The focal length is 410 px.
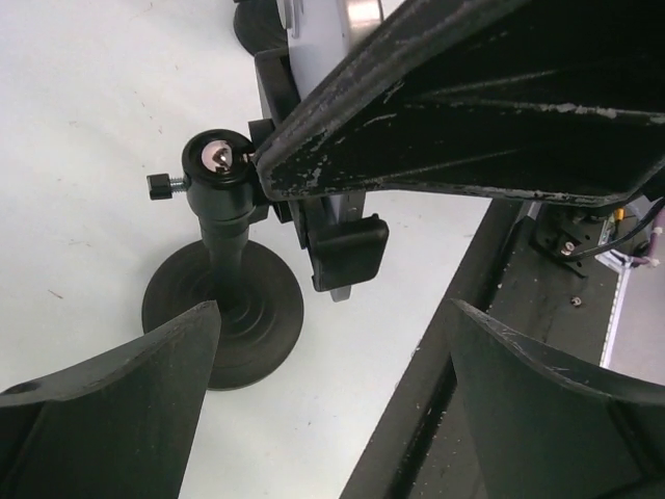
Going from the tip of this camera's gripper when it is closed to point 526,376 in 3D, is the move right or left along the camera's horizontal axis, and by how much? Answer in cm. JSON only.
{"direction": "right", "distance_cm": 4.2}

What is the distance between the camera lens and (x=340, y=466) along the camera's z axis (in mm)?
281

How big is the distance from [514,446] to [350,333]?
23.5 cm

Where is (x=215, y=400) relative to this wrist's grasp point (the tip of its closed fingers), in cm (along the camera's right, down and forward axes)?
(-8.0, 8.3, 12.5)

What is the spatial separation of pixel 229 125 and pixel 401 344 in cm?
24.7

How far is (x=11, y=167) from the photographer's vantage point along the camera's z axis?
0.296 metres

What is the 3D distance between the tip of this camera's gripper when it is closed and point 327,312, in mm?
179

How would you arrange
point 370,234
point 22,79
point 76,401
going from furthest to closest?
1. point 22,79
2. point 370,234
3. point 76,401

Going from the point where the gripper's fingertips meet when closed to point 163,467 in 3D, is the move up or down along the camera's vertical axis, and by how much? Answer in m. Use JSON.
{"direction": "down", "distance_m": 0.036}

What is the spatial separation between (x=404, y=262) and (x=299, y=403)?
154 mm

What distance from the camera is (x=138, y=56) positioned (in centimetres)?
37.1

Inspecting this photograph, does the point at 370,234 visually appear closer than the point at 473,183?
No

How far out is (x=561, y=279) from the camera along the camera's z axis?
0.408m

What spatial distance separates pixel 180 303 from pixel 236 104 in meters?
0.203

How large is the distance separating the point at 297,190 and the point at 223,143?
62mm

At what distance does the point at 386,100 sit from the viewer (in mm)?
83

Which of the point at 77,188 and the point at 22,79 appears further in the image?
the point at 22,79

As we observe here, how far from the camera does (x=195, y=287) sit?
0.289 m

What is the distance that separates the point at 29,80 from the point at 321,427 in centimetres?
35.9

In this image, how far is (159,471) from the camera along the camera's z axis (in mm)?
98

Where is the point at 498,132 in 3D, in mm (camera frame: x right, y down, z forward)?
(37, -27, 92)

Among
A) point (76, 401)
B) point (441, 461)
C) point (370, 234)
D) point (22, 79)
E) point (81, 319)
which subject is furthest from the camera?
point (22, 79)

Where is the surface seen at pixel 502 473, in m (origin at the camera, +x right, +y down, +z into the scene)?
(0.041, 0.054, 0.099)

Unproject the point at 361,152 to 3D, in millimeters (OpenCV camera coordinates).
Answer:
(6, -23, 94)

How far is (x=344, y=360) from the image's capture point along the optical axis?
0.313 meters

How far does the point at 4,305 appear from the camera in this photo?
0.259 meters

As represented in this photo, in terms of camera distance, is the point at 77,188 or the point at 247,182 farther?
the point at 77,188
